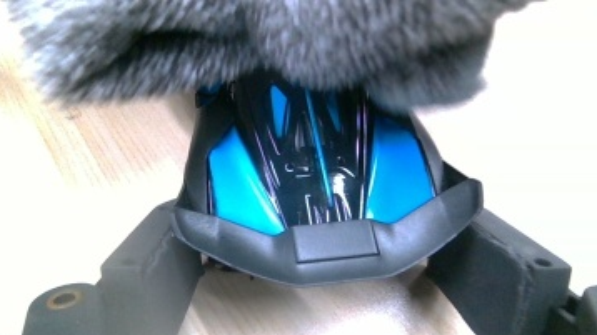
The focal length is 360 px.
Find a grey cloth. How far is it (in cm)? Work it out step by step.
Position in the image: (115, 49)
Endpoints: (27, 55), (484, 55)
Size in the image = 484 - 27 = 457 px
Actual size ≈ 8.8 cm
Depth = focal length · actual size / size in the image = 360 · 8.8 / 457 = 6.9 cm
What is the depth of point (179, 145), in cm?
13.0
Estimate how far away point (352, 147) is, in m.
0.078
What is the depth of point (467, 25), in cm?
6.3
